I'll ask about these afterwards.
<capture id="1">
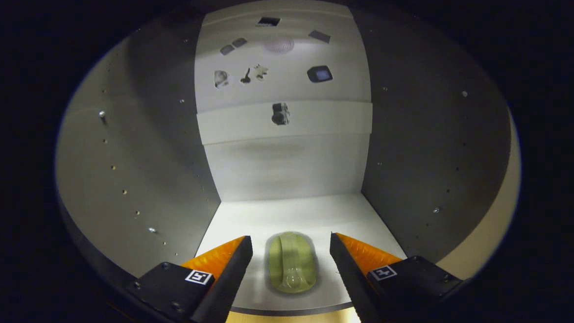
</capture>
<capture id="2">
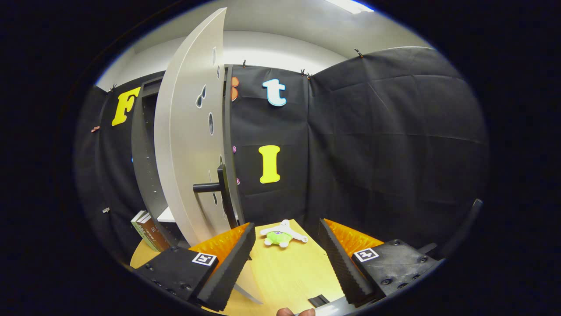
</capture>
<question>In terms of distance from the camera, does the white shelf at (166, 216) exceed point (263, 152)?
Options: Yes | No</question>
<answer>No</answer>
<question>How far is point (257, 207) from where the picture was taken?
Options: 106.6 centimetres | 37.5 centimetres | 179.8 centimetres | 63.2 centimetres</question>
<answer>106.6 centimetres</answer>
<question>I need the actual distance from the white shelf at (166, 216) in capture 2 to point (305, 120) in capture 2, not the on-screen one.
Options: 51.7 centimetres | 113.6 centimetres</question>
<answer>113.6 centimetres</answer>
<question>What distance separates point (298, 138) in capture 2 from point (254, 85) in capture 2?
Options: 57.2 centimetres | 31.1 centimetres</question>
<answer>57.2 centimetres</answer>
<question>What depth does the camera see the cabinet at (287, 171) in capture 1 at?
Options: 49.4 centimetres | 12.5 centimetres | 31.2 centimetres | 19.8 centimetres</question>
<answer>31.2 centimetres</answer>
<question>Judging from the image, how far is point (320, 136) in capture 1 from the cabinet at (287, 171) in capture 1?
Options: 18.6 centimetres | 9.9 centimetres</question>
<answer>9.9 centimetres</answer>
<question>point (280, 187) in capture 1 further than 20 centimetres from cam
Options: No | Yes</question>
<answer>Yes</answer>
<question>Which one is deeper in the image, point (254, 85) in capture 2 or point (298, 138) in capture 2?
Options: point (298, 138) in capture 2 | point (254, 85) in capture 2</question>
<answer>point (298, 138) in capture 2</answer>
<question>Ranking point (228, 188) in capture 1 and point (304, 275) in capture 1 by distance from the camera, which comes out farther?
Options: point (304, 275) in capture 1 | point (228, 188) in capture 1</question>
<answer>point (228, 188) in capture 1</answer>
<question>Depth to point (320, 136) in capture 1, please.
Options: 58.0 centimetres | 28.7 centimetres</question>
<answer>28.7 centimetres</answer>
